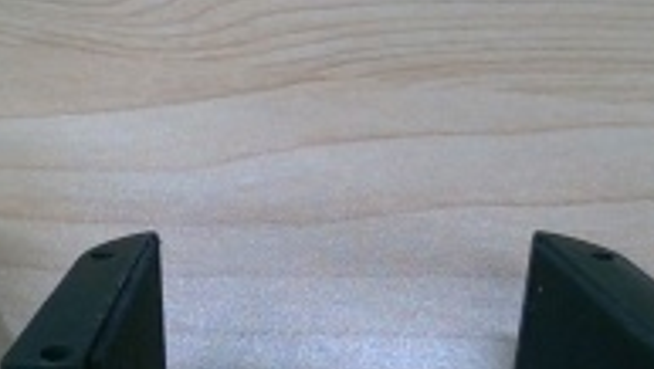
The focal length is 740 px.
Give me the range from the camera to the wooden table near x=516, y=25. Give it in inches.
6.0 in
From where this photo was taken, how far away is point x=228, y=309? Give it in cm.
11.8 cm
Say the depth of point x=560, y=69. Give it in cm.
14.5 cm
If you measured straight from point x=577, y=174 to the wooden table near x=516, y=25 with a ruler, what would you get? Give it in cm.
3.7 cm
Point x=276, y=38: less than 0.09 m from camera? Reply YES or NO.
NO
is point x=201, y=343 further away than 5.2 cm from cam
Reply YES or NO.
YES
